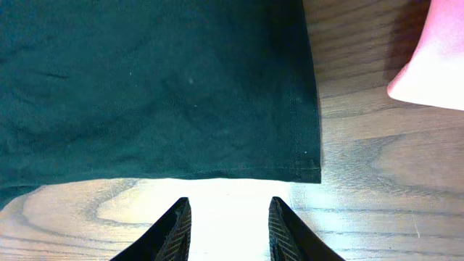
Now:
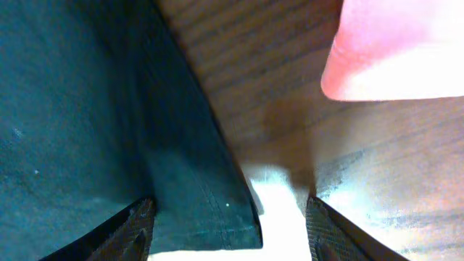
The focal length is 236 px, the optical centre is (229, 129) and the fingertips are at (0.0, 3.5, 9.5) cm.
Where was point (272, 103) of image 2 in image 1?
[352, 94]
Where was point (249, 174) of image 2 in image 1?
[324, 135]
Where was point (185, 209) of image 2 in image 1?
[276, 151]
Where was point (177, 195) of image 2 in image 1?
[275, 140]
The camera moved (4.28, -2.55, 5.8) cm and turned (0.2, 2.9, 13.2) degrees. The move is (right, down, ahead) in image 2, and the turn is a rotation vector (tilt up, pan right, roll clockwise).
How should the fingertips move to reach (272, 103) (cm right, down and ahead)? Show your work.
Match in image 1: (352, 94)
Lens distortion: small
Corrected for the turn = (352, 94) rotated by (-0.2, -2.9, -13.2) degrees = (326, 70)
Disparity in x = 326 − 272 = 54 px
Pixels from centre = 326 − 229 = 97 px
Depth = (focal length × move right − pixels from centre × move ahead) / disparity = (236 × 4.28 − 97 × 5.8) / 54 = (1010.08 − 562.6) / 54 = 447.48 / 54 = 8.3 cm
Right of the camera = (x − centre x) × depth / focal length = (272 − 229) × 8.3 / 236 = 1.5 cm
Down from the camera = (y − centre y) × depth / focal length = (103 − 129) × 8.3 / 236 = -0.9 cm
From the fingertips = (right, down, depth) − fingertips = (1.5, -0.9, 8.3) − (0.0, 3.5, 9.5) = (1.5, -4.4, -1.2) cm
Between the fingers? no
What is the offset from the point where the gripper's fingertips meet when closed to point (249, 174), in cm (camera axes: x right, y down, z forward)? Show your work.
Match in image 1: (324, 135)
Lens distortion: small
Corrected for the turn = (324, 135) rotated by (-0.2, -2.9, -13.2) degrees = (309, 116)
Disparity in x = 309 − 249 = 60 px
Pixels from centre = 309 − 229 = 80 px
Depth = (focal length × move right − pixels from centre × move ahead) / disparity = (236 × 4.28 − 80 × 5.8) / 60 = (1010.08 − 464) / 60 = 546.08 / 60 = 9.1 cm
Right of the camera = (x − centre x) × depth / focal length = (249 − 229) × 9.1 / 236 = 0.8 cm
Down from the camera = (y − centre y) × depth / focal length = (174 − 129) × 9.1 / 236 = 1.7 cm
From the fingertips = (right, down, depth) − fingertips = (0.8, 1.7, 9.1) − (0.0, 3.5, 9.5) = (0.8, -1.8, -0.4) cm
Between the fingers? maybe
